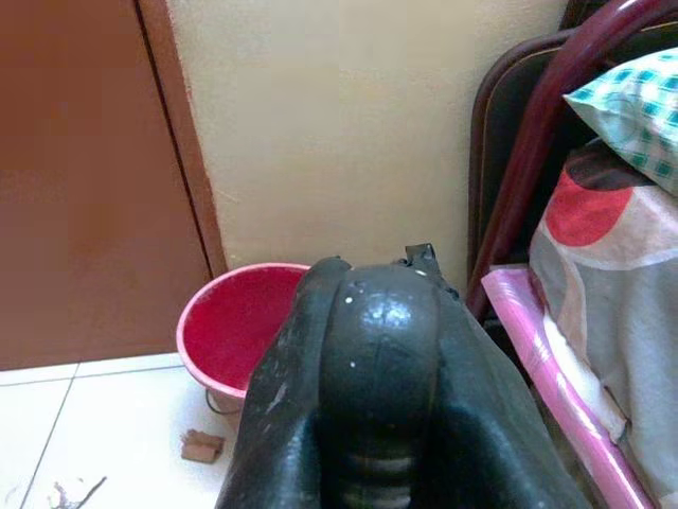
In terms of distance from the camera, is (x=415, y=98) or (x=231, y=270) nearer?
(x=415, y=98)

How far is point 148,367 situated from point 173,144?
0.507m

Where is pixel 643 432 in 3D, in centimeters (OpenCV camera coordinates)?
(30.3, 18.3, 42.4)

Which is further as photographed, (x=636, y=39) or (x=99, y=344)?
(x=99, y=344)

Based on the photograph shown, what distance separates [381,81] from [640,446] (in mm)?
536

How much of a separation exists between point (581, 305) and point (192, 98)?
0.587m

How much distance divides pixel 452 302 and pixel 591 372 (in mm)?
528

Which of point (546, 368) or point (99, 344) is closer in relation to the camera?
point (546, 368)

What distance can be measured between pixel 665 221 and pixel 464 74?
1.089 feet

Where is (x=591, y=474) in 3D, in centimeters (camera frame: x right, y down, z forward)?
(27.4, 24.6, 46.1)

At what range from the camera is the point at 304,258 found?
0.807 m

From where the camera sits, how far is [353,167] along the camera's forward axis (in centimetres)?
69.7

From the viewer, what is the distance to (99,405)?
84.9cm

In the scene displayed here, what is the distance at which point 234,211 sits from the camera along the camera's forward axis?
73.6 centimetres

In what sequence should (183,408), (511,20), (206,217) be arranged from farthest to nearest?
(183,408) → (206,217) → (511,20)

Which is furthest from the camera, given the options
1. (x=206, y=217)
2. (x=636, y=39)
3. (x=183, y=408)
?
(x=183, y=408)

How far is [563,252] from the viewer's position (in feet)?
1.780

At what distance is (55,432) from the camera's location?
812 mm

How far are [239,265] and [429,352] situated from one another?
0.773 metres

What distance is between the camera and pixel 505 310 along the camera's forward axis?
0.612 meters

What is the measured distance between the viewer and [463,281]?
34.70 inches

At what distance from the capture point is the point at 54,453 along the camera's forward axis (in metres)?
0.787

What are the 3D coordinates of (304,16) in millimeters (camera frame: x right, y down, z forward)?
(-46, -302, 554)
